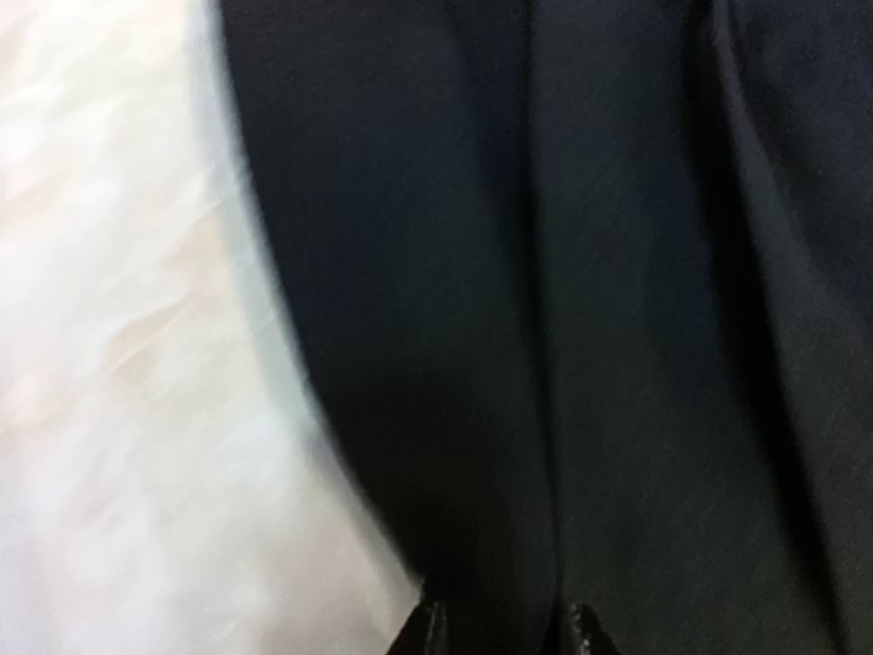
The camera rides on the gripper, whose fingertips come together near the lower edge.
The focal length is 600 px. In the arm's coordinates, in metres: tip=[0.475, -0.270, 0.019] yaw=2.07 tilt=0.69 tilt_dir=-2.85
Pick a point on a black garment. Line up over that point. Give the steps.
Black garment: pixel (660, 231)
Spot straight below the gripper: (495, 620)
Error right in the picture: about 0.034 m
Error up in the picture: about 0.076 m
Picture right, in the arm's axes = (cos(yaw), sin(yaw)) = (cos(2.07), sin(2.07)) = (-0.479, 0.878)
Picture up, in the arm's axes = (-sin(yaw), cos(yaw)) = (-0.878, -0.479)
Move = error right * picture right + error up * picture up = 0.034 * (-0.479, 0.878) + 0.076 * (-0.878, -0.479) = (-0.083, -0.007) m
New position = tip + move = (0.475, -0.270) + (-0.083, -0.007) = (0.392, -0.277) m
Distance to move = sqrt((-0.083)^2 + (-0.007)^2) = 0.083 m
Lined up before moving (within 0.02 m)? 0.083 >= 0.02, so no
